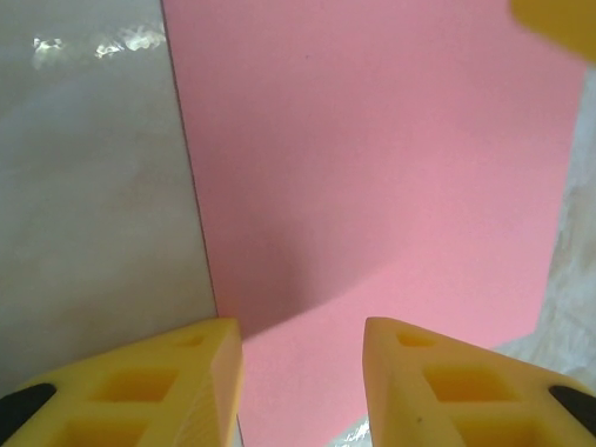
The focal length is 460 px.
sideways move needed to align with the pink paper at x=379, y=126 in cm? right by 1.8
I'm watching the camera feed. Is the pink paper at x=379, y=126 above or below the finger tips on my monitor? above
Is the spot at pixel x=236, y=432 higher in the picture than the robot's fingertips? no
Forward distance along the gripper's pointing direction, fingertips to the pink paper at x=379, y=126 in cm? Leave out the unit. 3.1
